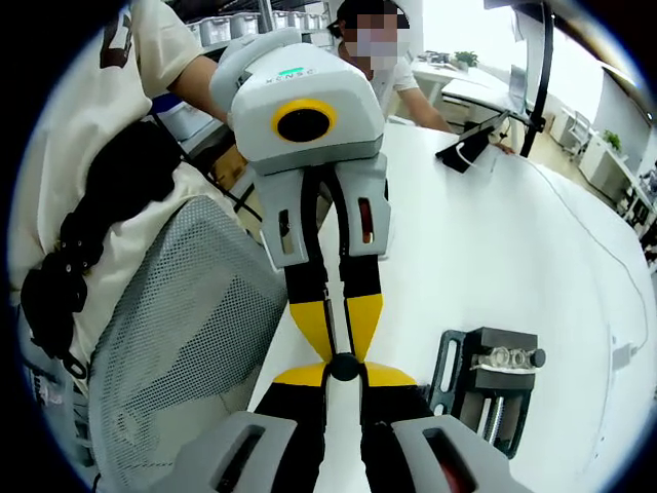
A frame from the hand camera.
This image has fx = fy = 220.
what's the real distance the point at [292, 310] to the point at [400, 181]
(Unit: mm) Reply in plain English.
I'd say 315 millimetres.
Depth of the point at [276, 145] from the viewer? (Unit: mm) Reply in plain English.
Somewhere near 91 millimetres.
Nearer to camera: the point at [292, 310], or the point at [204, 358]? Reply in plain English.
That's the point at [292, 310].
